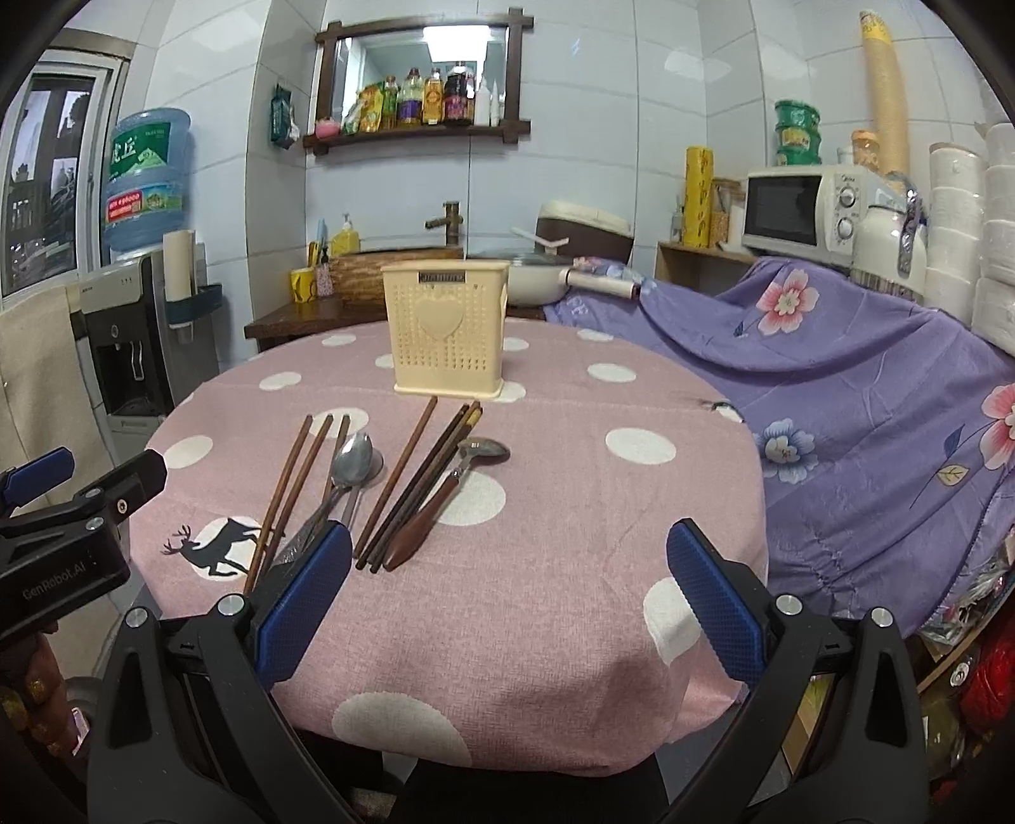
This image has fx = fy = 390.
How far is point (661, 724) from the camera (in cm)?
13.9
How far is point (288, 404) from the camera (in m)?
0.43
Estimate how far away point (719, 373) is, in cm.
70.1
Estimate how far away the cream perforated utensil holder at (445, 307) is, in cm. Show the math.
Physical span ≈ 13.3 cm
Opposite edges: (389, 327), (503, 330)
Apparent span = √((503 - 389)² + (330 - 327)²) = 114 px
Depth = focal length × physical span / apparent span = 390 × 13.3 / 114 = 45.5 cm
